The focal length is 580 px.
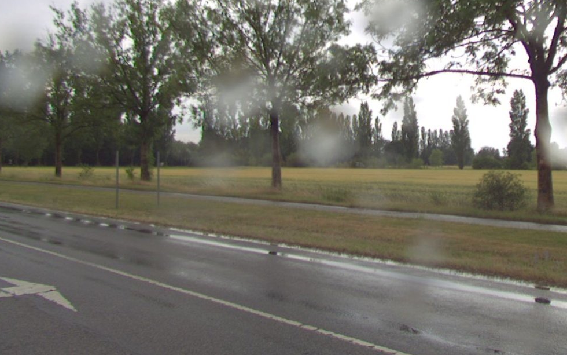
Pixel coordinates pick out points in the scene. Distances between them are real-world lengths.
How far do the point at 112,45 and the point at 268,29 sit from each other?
1371cm

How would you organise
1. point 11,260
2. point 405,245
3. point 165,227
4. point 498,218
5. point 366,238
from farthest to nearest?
point 498,218 > point 165,227 > point 366,238 > point 405,245 > point 11,260

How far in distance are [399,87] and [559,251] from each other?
41.3 ft

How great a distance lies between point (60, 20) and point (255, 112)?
15.6 m

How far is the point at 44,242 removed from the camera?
11.6 metres

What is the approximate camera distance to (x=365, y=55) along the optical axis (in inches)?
799

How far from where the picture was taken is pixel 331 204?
22770 mm

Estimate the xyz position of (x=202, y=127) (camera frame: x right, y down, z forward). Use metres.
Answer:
(-4.00, -2.51, 30.31)

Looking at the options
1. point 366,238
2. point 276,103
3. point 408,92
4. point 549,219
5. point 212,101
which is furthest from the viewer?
point 212,101

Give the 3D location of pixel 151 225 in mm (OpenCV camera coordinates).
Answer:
(-3187, 1135, 15087)

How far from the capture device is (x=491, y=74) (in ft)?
58.4

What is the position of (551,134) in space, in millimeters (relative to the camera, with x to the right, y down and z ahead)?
(8217, -1282, 16703)

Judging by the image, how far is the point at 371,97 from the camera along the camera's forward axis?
21.7 m

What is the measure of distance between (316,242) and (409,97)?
12.0 m

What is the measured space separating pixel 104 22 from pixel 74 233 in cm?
2795

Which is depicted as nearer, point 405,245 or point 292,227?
point 405,245

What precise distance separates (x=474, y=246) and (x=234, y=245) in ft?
14.9

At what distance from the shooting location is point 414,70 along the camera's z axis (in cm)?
1948

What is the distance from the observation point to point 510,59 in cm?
2032

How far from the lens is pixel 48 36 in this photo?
48898mm

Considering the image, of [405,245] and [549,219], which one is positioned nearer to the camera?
[405,245]

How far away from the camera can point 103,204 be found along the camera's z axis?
78.8 ft

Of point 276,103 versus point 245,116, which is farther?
point 245,116
